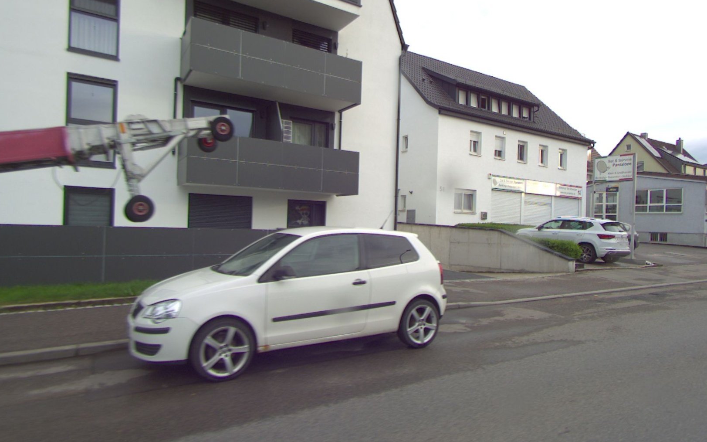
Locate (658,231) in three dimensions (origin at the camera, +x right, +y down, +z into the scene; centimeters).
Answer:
(2422, 78, 3395)

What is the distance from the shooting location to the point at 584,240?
15.7 meters

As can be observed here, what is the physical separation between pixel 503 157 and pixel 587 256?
12.1 metres

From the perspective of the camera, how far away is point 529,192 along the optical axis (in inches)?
1105

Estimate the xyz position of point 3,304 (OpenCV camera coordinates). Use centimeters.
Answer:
(-531, 122, 653)

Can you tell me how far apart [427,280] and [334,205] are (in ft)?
32.0

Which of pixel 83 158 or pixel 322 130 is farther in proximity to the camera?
pixel 322 130

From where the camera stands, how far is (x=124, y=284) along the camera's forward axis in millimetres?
7928

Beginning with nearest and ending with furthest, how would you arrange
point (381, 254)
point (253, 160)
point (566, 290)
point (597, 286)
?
1. point (381, 254)
2. point (566, 290)
3. point (597, 286)
4. point (253, 160)

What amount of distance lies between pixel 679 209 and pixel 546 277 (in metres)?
25.5

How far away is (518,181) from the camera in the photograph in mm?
27079

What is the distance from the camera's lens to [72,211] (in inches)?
443

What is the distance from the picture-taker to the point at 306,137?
14891mm

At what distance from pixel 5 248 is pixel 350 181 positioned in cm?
868

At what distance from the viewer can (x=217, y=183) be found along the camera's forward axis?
1239 cm

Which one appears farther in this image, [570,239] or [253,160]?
[570,239]

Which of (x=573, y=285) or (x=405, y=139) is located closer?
(x=573, y=285)

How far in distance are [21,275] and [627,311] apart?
35.6ft

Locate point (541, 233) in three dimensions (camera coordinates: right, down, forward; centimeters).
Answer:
(745, 50, 1693)

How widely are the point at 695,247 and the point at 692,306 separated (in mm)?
19712

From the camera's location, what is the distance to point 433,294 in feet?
18.2

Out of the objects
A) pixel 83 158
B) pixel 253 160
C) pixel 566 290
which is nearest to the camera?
pixel 83 158

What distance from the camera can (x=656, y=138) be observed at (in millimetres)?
56005
